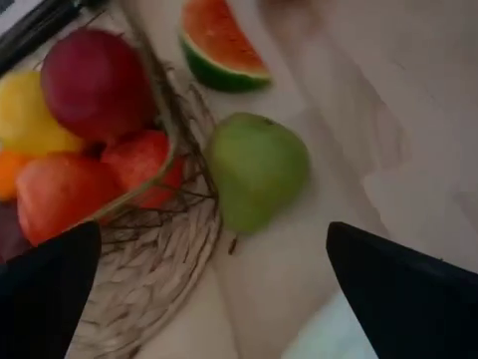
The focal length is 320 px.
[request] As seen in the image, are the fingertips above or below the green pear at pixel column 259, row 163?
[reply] Below.
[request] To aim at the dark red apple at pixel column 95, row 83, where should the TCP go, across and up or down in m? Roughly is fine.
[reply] 0.07 metres to the left, 0.04 metres up.
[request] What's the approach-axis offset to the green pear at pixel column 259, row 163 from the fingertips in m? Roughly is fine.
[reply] ~0.13 metres.
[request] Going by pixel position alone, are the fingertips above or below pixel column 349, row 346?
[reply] Above.
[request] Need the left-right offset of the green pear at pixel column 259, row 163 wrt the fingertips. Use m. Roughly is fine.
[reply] 0.04 metres to the right.
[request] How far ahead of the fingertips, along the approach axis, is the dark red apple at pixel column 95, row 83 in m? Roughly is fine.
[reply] ~0.12 metres.
